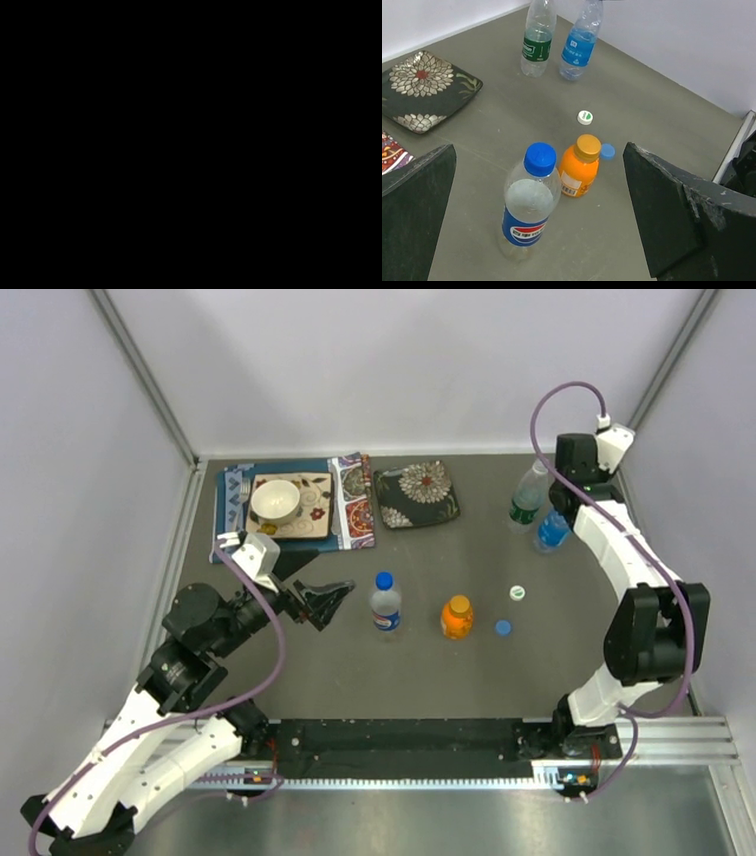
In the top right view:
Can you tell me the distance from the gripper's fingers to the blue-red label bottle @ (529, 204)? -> 183 mm.
